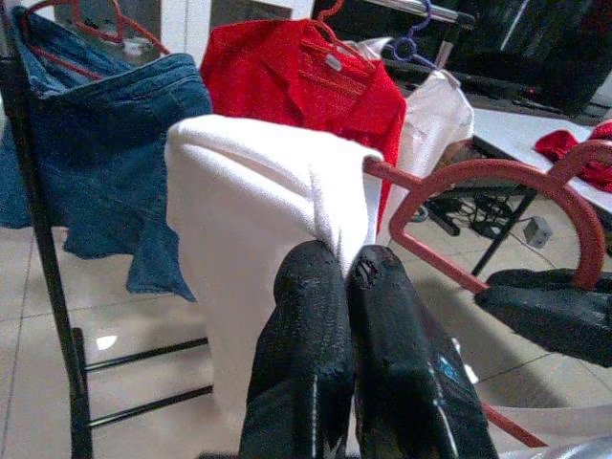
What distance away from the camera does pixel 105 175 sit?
1.794 feet

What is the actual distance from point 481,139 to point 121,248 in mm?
679

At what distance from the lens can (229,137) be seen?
0.127 meters

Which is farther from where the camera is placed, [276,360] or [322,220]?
[322,220]

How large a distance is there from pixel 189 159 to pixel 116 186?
0.476 m

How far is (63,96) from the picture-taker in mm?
447

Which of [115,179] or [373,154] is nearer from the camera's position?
[373,154]

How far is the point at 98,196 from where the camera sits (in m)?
0.572

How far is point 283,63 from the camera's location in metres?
0.601

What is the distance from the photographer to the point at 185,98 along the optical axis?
1.490 ft

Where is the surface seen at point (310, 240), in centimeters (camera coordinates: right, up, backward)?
(0.0, -0.2, -9.4)

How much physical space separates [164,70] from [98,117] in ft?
0.357

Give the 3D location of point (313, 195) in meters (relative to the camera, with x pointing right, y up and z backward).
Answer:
(0.001, 0.009, -0.097)

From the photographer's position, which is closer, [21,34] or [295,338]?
[295,338]

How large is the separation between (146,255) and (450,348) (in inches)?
22.02

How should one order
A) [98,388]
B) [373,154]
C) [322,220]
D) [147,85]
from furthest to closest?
[98,388]
[147,85]
[373,154]
[322,220]

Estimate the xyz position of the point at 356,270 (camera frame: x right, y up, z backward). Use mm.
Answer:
(10, -8, -81)

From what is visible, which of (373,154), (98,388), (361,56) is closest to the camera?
(373,154)

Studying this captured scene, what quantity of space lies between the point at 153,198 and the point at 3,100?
0.655 feet

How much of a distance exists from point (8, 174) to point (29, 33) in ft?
0.645

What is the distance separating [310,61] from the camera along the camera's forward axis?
0.601 metres

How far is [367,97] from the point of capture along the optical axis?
0.601 m

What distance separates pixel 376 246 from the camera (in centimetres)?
8.6
